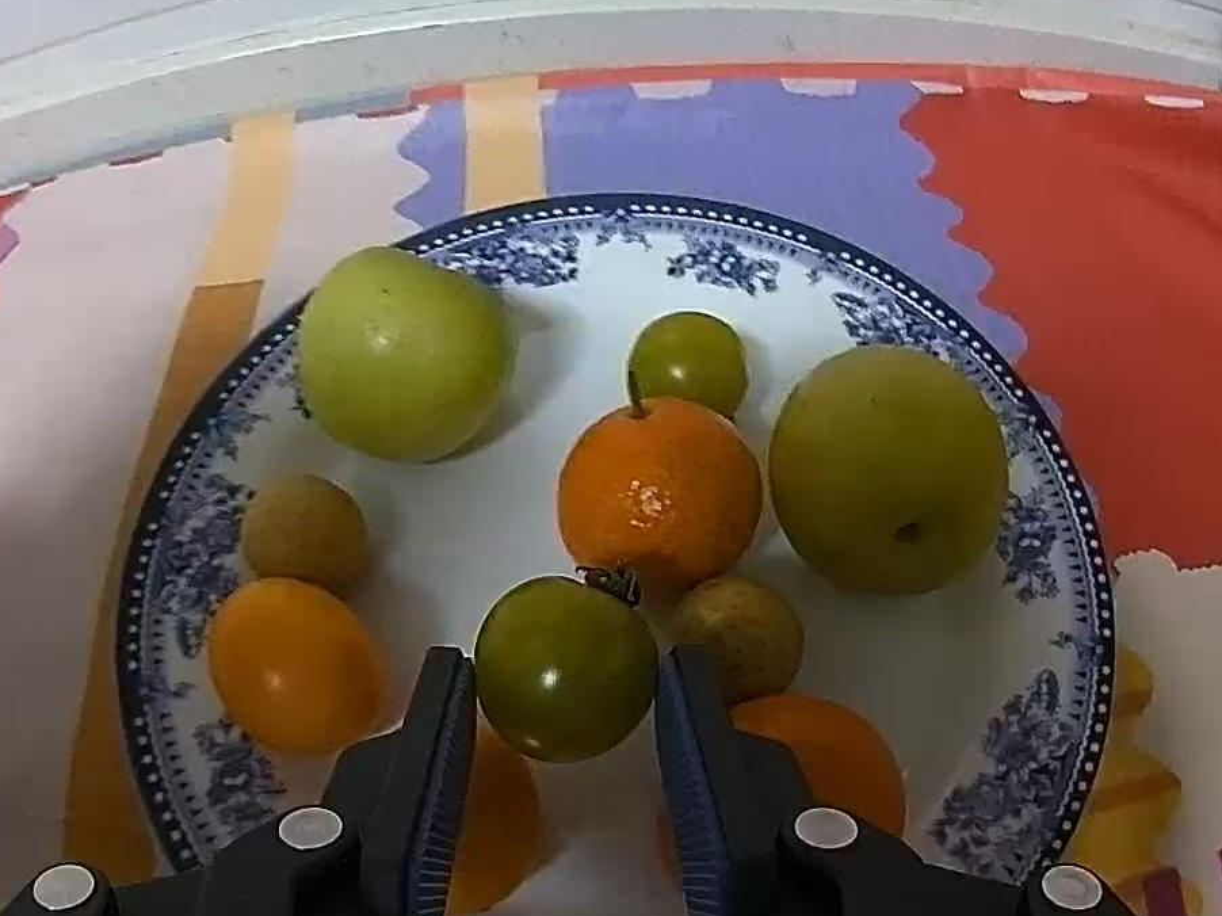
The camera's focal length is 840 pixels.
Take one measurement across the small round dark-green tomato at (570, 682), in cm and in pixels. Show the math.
True span ≈ 2.8 cm
Endpoints: (543, 576), (590, 757)
Apparent span = √((590 − 543)² + (757 − 576)²) = 187 px
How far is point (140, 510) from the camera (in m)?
0.181
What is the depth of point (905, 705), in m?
0.153
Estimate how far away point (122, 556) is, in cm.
19.0
